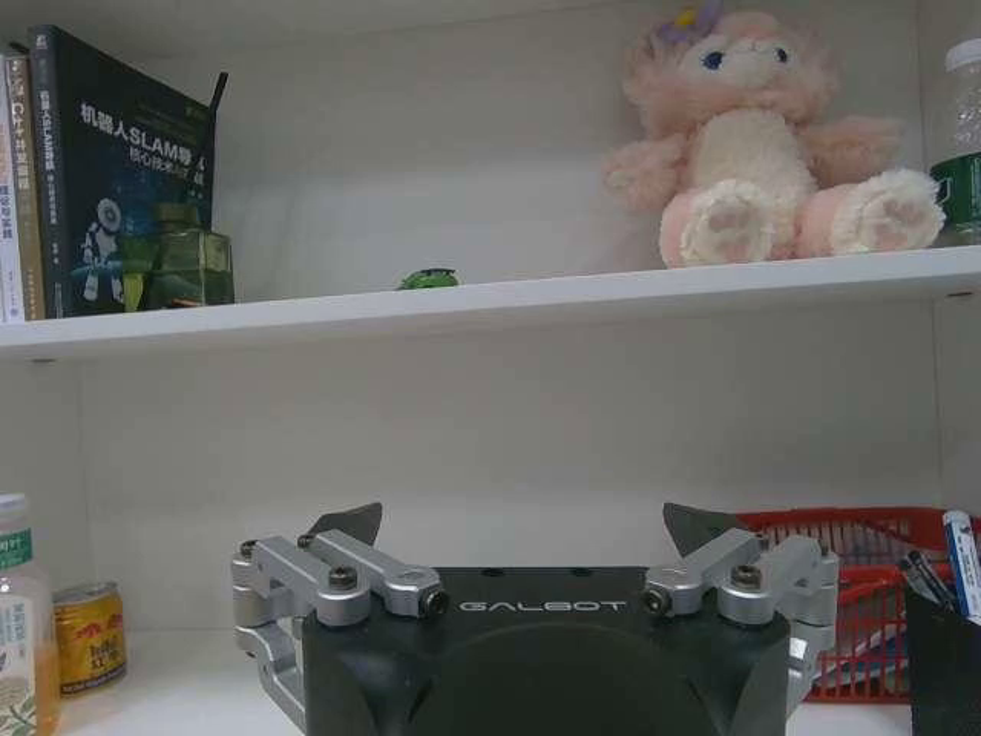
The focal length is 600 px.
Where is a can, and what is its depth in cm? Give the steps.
Position in the image: (86, 609)
Edges: (86, 585), (94, 687)
Span in pixels = √((94 - 86)² + (687 - 585)²) = 102 px
Actual span ≈ 9.5 cm
Distance from the camera = focal length · actual span / span in pixels = 600 · 9.5 / 102 = 55.9 cm
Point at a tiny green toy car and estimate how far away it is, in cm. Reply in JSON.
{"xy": [431, 276], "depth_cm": 48.2}
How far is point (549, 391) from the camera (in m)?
0.655
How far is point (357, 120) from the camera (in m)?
0.671
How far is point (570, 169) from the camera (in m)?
0.646
